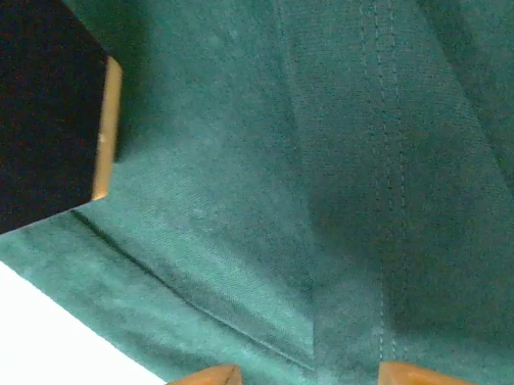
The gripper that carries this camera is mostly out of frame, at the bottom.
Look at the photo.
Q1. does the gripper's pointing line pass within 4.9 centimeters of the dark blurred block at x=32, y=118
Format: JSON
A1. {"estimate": false}

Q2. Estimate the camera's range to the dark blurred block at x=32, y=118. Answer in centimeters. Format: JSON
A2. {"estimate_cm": 7.9}

